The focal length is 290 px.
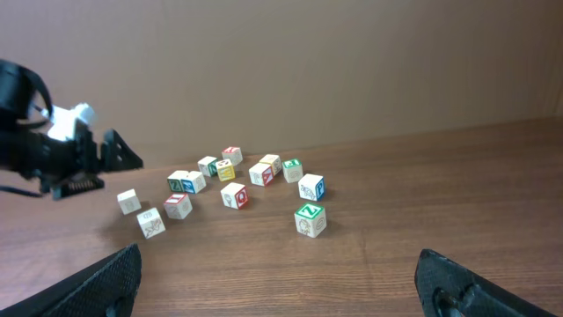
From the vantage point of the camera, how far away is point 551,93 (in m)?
0.558

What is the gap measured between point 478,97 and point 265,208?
48.3 cm

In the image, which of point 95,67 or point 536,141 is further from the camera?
point 95,67

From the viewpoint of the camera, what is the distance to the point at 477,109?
580 mm

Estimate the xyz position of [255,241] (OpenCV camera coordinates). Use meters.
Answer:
(-0.031, 0.113, 0.386)

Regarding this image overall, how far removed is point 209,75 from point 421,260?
1.838ft

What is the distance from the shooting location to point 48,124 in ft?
1.423

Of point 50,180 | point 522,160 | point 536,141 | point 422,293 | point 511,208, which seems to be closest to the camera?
point 422,293

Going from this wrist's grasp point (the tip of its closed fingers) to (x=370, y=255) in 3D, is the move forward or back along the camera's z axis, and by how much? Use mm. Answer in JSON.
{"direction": "forward", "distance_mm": 237}

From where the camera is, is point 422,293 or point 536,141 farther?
point 536,141

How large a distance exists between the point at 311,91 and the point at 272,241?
32.9 cm

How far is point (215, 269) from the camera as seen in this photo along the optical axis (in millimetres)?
352

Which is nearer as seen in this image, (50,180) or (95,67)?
(50,180)

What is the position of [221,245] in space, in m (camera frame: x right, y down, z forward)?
(-0.079, 0.120, 0.392)

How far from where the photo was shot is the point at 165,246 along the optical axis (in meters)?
0.406

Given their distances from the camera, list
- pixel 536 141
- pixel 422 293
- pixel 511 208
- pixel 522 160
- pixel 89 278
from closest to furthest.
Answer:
pixel 89 278 < pixel 422 293 < pixel 511 208 < pixel 522 160 < pixel 536 141

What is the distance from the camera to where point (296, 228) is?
1.303 feet

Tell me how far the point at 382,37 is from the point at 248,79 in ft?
0.879

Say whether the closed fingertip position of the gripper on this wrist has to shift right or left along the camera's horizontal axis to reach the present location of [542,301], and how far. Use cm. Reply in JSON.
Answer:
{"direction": "right", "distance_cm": 23.6}

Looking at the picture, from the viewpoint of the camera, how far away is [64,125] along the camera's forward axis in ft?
1.320

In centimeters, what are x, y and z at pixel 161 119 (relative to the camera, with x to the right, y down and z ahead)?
(-25.9, -8.5, 62.8)

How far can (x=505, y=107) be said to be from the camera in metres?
0.575

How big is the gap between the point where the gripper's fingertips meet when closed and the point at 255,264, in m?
0.274

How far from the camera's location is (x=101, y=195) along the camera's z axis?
0.588 meters

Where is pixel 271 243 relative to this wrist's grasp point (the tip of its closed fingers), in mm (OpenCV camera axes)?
(-9, 79, 285)

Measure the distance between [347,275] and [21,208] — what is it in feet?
2.240

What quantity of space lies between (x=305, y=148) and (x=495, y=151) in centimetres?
35.0
